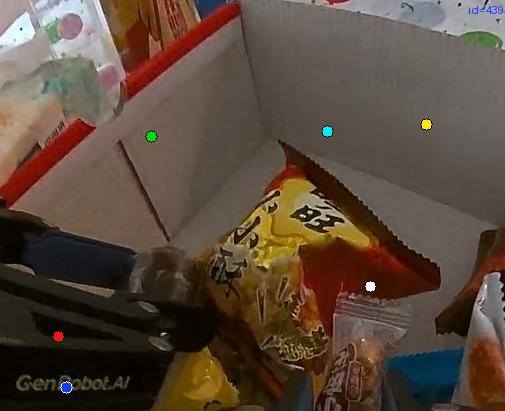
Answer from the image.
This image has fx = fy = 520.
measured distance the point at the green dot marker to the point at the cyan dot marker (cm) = 10.4
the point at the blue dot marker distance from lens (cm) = 11.0
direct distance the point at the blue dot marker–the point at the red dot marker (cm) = 1.2
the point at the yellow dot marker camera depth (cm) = 25.5
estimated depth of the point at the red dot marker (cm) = 10.8
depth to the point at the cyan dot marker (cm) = 30.9
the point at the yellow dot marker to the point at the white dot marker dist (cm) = 9.5
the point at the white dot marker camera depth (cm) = 21.4
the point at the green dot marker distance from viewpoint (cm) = 27.1
